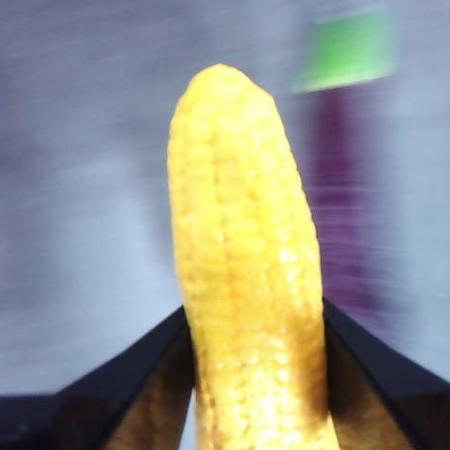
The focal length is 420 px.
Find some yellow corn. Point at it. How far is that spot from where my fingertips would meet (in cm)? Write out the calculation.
Where the fingertips would meet: at (257, 311), depth ≈ 13.3 cm
Yellow corn: at (248, 272), depth ≈ 9.9 cm
Ahead = object depth - fingertip depth = 9.9 - 13.3 = -3.4 cm
Right of the fingertips ≈ -0.2 cm
Down from the fingertips ≈ -1.6 cm
Distance = √(ahead² + right² + down²) = √((-3.4)² + (-0.2)² + (-1.6)²) = 3.8 cm
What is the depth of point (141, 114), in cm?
19.1
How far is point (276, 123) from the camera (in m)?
0.105
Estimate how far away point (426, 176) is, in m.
0.237
